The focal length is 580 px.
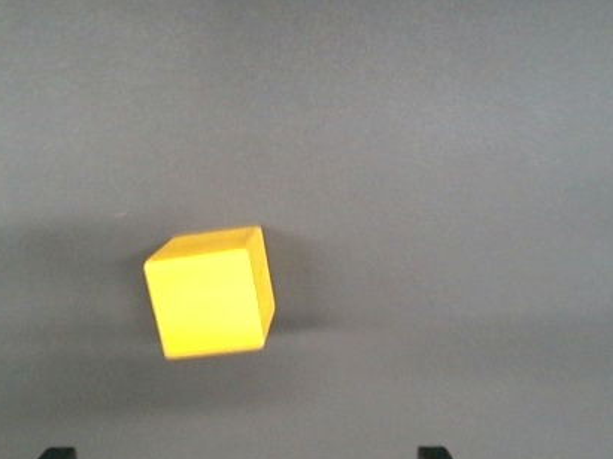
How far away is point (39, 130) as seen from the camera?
0.287 metres

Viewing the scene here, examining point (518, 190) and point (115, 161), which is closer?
point (115, 161)

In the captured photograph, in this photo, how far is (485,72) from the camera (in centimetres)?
30.0

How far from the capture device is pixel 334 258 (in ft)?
1.029

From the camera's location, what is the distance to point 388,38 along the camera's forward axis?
0.958 ft

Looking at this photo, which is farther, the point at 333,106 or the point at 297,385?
the point at 297,385

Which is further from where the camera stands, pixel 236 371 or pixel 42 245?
pixel 236 371

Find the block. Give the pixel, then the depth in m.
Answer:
[212, 294], 0.261 m

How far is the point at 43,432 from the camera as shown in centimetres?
32.2

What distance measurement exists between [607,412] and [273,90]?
272 millimetres

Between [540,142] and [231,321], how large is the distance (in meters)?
0.184

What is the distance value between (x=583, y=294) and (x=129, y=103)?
10.52 inches

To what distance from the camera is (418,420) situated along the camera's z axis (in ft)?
1.112

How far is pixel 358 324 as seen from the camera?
32.3 cm

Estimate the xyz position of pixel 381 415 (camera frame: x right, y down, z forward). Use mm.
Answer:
(44, 109, 336)

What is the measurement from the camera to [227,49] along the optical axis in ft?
0.941

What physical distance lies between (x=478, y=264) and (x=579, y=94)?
10.0 cm

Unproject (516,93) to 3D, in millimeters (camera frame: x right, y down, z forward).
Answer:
(106, -69, 303)
